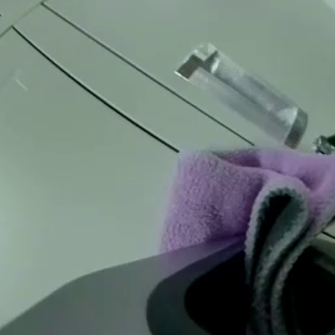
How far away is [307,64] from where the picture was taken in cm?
13.6

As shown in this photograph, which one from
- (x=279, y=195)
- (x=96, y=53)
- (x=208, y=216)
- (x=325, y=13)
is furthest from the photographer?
(x=325, y=13)

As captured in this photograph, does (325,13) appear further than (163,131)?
Yes

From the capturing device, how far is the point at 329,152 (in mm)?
115

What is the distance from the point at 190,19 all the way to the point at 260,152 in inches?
4.95

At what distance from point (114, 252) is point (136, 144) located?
0.195 feet

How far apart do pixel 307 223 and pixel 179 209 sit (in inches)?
2.81

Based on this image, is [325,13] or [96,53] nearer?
[96,53]

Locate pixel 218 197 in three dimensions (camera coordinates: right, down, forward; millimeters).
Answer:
(28, 17, 109)

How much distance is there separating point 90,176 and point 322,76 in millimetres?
212

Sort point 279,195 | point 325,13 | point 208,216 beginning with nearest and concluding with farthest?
point 279,195 → point 208,216 → point 325,13

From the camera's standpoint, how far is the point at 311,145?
120mm

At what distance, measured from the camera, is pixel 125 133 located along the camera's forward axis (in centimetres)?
12.1

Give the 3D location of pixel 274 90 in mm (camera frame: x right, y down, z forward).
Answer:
(79, -62, 129)

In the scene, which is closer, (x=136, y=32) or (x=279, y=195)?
(x=279, y=195)

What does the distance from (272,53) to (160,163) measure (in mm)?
136

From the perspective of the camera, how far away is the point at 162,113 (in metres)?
0.124

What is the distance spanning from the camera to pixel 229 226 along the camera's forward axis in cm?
10.5

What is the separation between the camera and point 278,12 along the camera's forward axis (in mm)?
150

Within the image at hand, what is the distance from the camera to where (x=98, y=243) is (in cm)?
11.0

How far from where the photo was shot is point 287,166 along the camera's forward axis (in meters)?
0.105

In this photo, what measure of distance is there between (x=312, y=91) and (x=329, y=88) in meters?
0.028

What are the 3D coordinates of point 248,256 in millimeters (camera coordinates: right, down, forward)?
(33, 42, 80)
